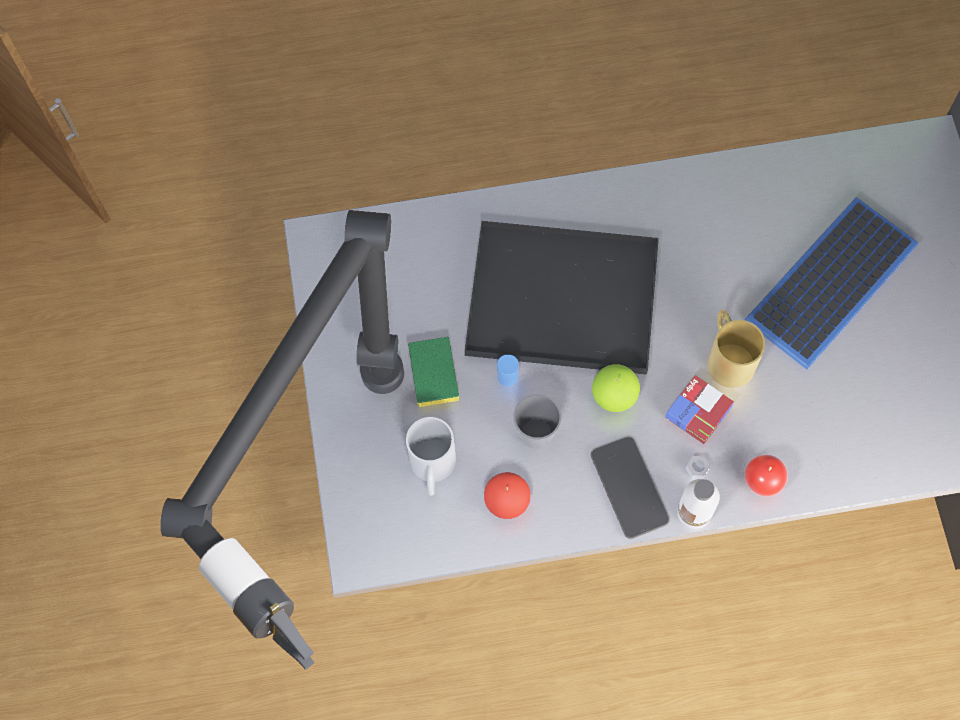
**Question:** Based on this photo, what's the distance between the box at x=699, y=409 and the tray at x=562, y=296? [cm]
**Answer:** 30cm

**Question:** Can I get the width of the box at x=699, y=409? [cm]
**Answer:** 8cm

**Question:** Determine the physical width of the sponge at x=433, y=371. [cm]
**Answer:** 7cm

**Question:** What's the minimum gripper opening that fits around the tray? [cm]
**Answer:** 30cm

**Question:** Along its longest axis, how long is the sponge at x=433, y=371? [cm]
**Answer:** 11cm

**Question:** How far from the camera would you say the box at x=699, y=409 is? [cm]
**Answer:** 235cm

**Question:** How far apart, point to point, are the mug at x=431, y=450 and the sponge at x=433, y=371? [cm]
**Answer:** 13cm

